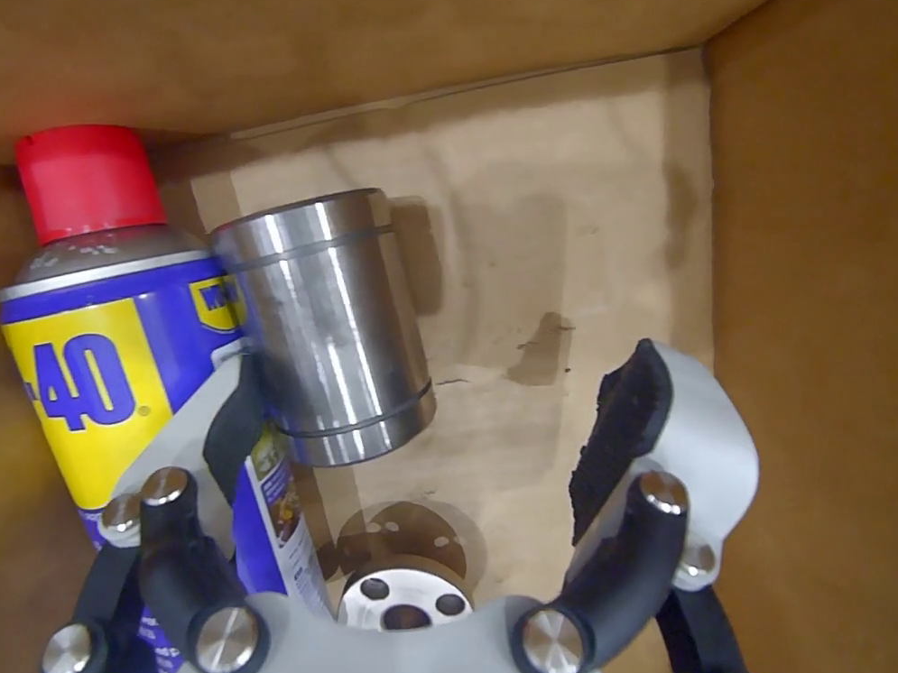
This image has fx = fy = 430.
So how far away from us is the cylinder @ x=329, y=320 in this picture? Reply in plain English. Answer: Estimated at 11.1 centimetres.
From end to end, how long is the cylinder @ x=329, y=320? Reply in plain English. Answer: Looks like 7.0 centimetres.
To grasp the cylinder @ x=329, y=320, what opening width is needed? Reply in plain English. Answer: Best guess: 4.5 centimetres.
